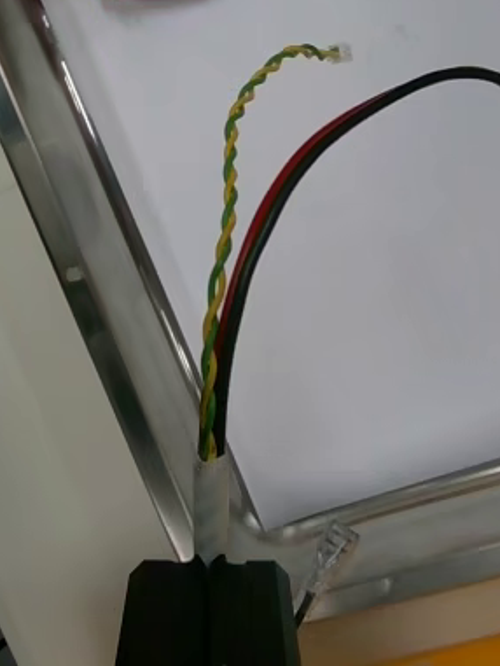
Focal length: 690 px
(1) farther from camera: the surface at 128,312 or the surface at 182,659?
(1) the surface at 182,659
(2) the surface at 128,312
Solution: (2)
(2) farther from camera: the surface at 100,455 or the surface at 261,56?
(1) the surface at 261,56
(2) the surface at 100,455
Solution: (2)
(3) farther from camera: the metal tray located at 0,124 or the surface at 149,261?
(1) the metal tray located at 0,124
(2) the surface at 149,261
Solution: (2)
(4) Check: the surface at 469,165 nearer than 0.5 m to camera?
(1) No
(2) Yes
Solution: (2)
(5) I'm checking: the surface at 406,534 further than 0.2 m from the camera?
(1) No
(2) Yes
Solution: (2)
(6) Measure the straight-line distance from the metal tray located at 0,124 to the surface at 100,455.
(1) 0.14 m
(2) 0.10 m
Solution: (1)
